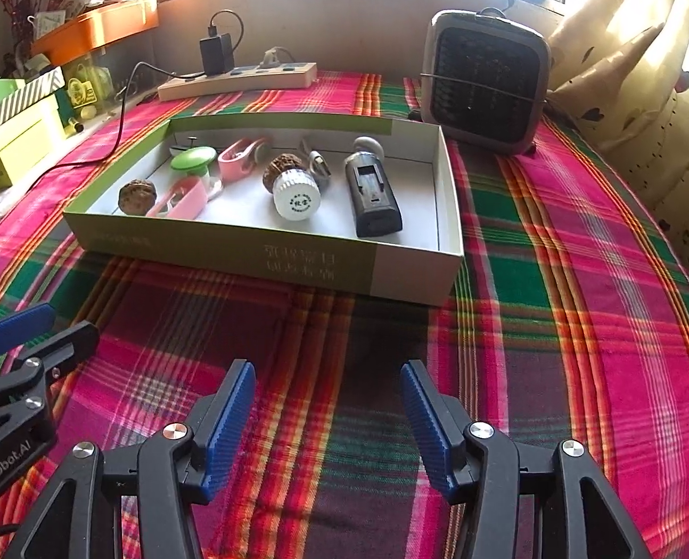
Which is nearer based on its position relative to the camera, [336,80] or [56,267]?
[56,267]

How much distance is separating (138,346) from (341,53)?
1.878ft

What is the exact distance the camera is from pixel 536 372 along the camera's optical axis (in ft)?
0.439

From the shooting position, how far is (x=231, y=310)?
15.4 centimetres

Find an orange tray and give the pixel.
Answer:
[98, 29]

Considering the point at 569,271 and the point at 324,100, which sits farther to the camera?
the point at 324,100

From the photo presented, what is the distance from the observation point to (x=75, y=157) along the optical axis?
11.68 inches

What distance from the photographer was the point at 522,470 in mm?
64

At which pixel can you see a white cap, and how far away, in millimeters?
[295,202], 187 millimeters

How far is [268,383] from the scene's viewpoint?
0.427ft

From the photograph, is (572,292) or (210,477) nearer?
(210,477)

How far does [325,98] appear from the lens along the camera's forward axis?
0.369 metres

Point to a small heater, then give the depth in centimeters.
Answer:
[484,80], 23.0 centimeters

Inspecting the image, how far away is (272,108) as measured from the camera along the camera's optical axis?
338mm

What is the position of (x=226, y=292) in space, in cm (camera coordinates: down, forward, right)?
(0.7, 16.1, -6.1)

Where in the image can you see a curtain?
(647, 88)

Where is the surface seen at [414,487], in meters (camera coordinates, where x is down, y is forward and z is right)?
(0.077, 0.103, 0.027)

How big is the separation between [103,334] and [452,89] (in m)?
0.322

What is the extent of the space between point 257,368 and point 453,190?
0.131 m

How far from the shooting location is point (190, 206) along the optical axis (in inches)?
7.39

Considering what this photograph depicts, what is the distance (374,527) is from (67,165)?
45.3cm
